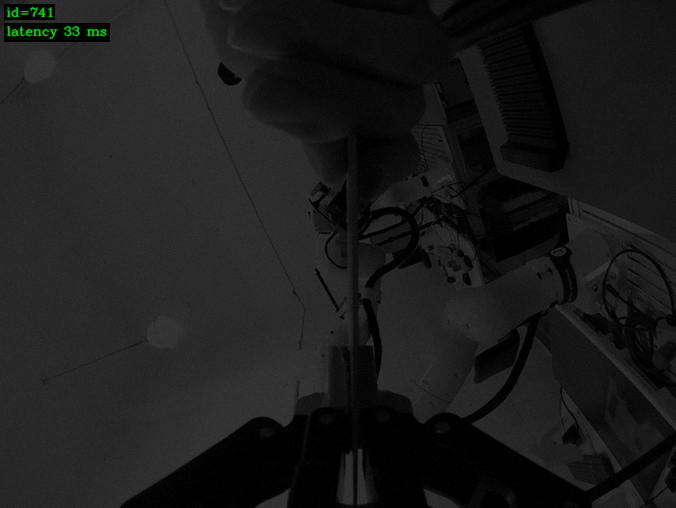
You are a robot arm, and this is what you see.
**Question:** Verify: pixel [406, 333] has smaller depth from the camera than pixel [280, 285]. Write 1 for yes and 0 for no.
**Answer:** 1

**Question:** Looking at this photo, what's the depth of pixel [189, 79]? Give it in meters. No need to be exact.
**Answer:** Roughly 4.2 m.

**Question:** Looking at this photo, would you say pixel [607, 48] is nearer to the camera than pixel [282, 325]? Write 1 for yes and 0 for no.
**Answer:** 1

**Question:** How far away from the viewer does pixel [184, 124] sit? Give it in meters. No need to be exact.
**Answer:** Roughly 4.4 m.

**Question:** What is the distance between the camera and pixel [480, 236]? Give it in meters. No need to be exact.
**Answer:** Roughly 1.8 m.

